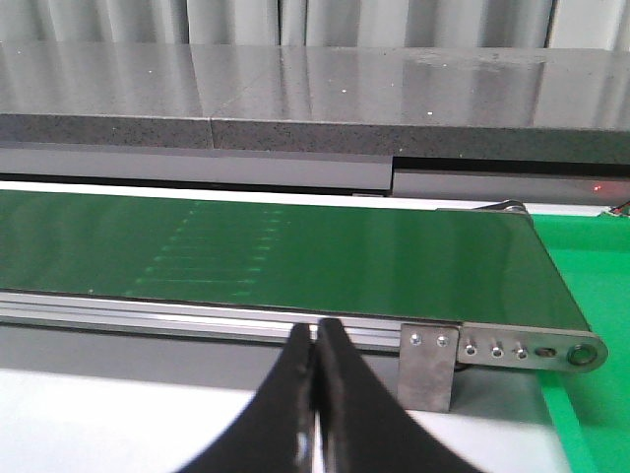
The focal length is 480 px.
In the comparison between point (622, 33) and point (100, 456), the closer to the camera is point (100, 456).
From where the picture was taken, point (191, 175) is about 643mm away.
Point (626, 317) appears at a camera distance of 397mm.
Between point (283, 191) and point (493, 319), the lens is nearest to point (493, 319).
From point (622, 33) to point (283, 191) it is 884mm.
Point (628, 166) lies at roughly 564mm from the camera.
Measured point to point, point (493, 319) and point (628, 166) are 394mm apart.
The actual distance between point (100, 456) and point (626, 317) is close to 401mm.
